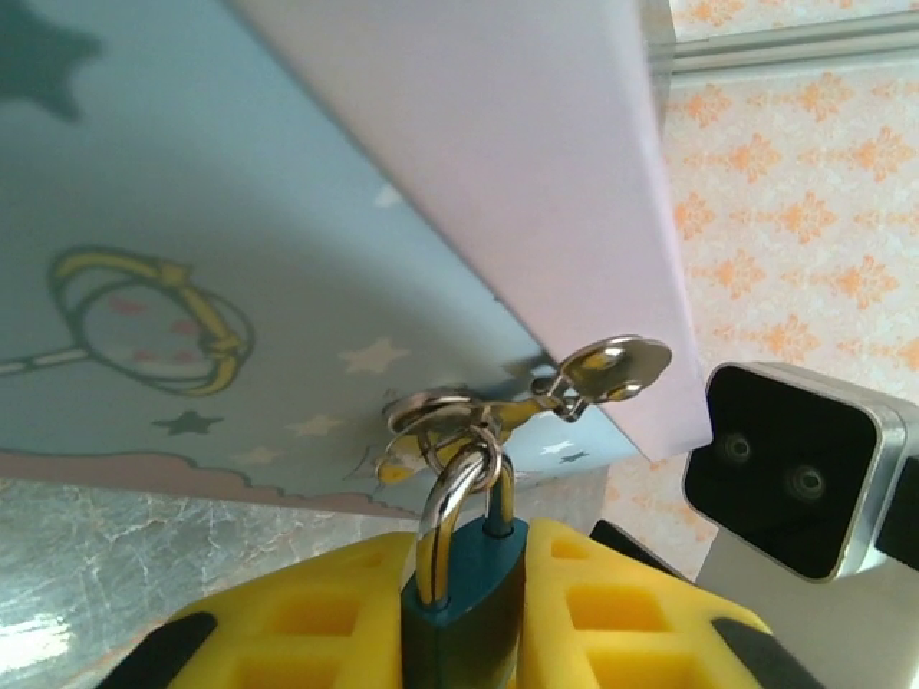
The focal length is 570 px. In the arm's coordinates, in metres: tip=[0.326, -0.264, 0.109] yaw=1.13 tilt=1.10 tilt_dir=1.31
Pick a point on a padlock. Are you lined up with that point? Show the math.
Padlock: pixel (464, 589)
Spot straight below the gripper: (113, 440)
Gap right in the picture ≈ -0.017 m, after correcting for the viewing angle (in raw pixels, the point is right of the landing spot)
Gap up in the picture ≈ 0.011 m, after correcting for the viewing angle (in raw pixels, the point is below the landing spot)
Picture right, in the arm's axes = (cos(yaw), sin(yaw)) = (cos(1.13), sin(1.13)) = (0.427, 0.904)
Picture up, in the arm's axes = (-sin(yaw), cos(yaw)) = (-0.904, 0.427)
Move = gap right * picture right + gap up * picture up = -0.017 * (0.427, 0.904) + 0.011 * (-0.904, 0.427) = (-0.017, -0.011) m
Target = tip + move = (0.326, -0.264) + (-0.017, -0.011) = (0.309, -0.275) m
Distance to move = sqrt((-0.017)^2 + (-0.011)^2) = 0.02025 m
Lined up (within 0.02 m)? 0.02025 >= 0.02, so no
